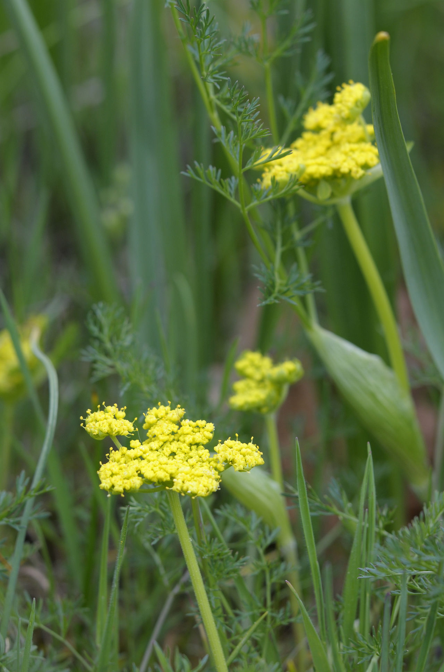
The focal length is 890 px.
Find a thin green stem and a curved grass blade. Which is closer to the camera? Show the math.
Thin green stem: pixel (375, 290), depth ≈ 25.1 cm
Curved grass blade: pixel (311, 542), depth ≈ 20.3 cm
Depths: 20.3 < 25.1
Closer to the camera: curved grass blade
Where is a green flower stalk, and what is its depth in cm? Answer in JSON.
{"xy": [269, 401], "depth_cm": 24.6}
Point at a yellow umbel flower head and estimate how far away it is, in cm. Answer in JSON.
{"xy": [173, 456], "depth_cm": 19.9}
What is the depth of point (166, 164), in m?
0.34
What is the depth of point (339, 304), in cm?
30.9
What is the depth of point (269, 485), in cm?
24.7
